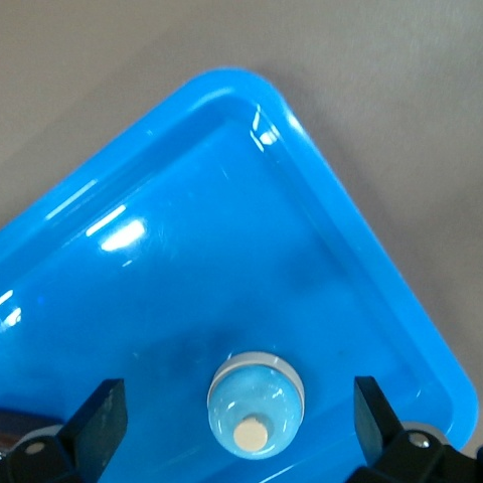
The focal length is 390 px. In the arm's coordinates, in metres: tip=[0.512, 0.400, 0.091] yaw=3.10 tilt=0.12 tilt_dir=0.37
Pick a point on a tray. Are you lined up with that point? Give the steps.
Tray: pixel (207, 240)
Where the gripper would land: (262, 311)
Gap right in the picture: about -0.035 m
Gap up in the picture: about 0.047 m
Picture right, in the arm's axes = (cos(yaw), sin(yaw)) = (cos(3.10), sin(3.10)) = (-0.999, 0.042)
Picture up, in the arm's axes = (-sin(yaw), cos(yaw)) = (-0.042, -0.999)
Move = gap right * picture right + gap up * picture up = -0.035 * (-0.999, 0.042) + 0.047 * (-0.042, -0.999) = (0.033, -0.048) m
Goal = tip + move = (0.512, 0.400) + (0.033, -0.048) = (0.545, 0.352) m
Length of the move = sqrt(0.033^2 + (-0.048)^2) = 0.058 m
Lined up (within 0.02 m)? 0.058 >= 0.02, so no
